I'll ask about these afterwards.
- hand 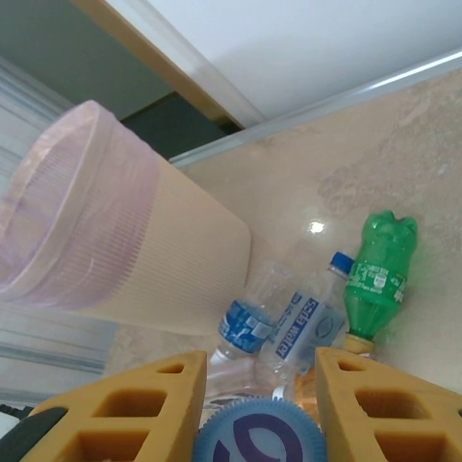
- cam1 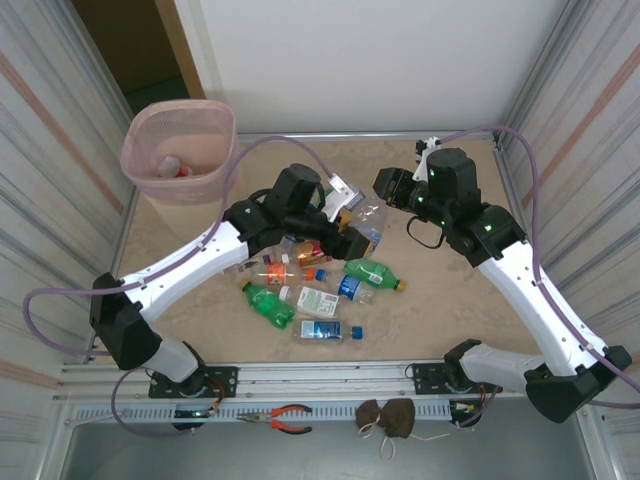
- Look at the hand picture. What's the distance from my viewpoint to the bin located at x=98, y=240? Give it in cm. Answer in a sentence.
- It's 39.6 cm away.
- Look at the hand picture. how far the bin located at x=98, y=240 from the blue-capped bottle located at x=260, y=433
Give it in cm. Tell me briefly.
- roughly 36.0 cm
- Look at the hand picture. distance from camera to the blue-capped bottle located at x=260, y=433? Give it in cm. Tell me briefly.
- Around 8.0 cm.
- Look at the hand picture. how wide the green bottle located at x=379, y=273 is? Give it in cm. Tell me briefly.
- Best guess: 5.8 cm.
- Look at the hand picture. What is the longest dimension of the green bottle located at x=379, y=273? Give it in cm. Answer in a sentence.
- I'd say 13.6 cm.
